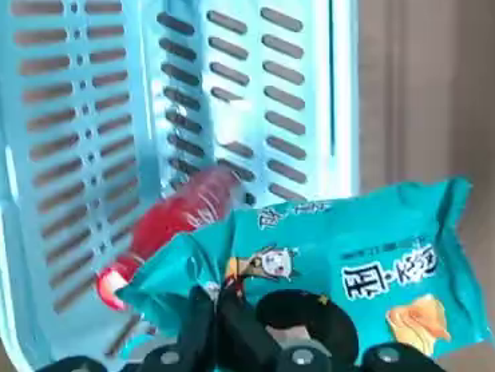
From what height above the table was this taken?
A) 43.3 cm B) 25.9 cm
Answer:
A)
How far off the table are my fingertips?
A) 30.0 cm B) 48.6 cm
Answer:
A)
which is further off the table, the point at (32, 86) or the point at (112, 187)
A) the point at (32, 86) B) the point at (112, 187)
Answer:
A)
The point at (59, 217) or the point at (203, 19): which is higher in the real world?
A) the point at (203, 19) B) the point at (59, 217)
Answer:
B)
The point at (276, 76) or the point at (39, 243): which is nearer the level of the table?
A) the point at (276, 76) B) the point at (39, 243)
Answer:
A)
